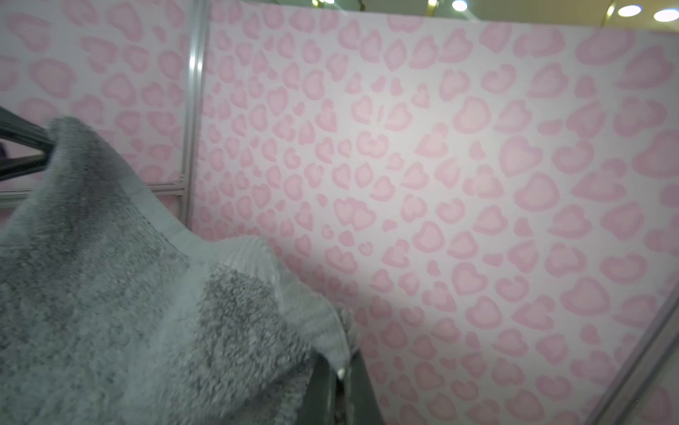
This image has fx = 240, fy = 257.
The point at (604,318) lies at roughly forty-five centimetres from the camera.
Of the pair the point at (476,385) and the point at (83,236), the one farther out is the point at (476,385).
The estimated distance from the point at (453,163) to the point at (508,81) is seventeen centimetres.
The point at (456,82) is at a depth of fifty centimetres.
The camera is separated from the point at (541,47) by forty-four centimetres.
The camera is separated from the point at (453,163) by fifty-two centimetres.
The point at (508,81) is at a depth of forty-six centimetres.
